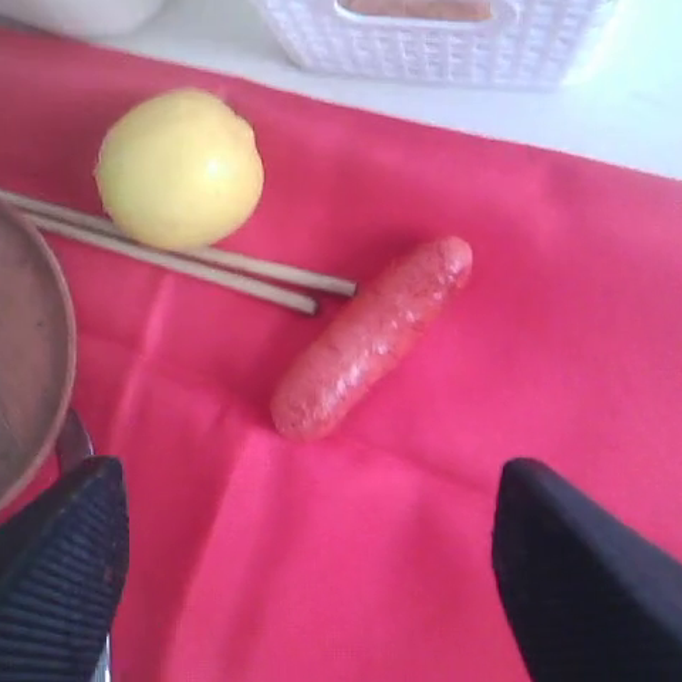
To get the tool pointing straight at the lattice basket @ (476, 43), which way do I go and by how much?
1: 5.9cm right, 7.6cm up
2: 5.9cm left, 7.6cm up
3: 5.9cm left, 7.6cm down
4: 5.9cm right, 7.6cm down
1
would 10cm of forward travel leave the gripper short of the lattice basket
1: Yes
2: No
1
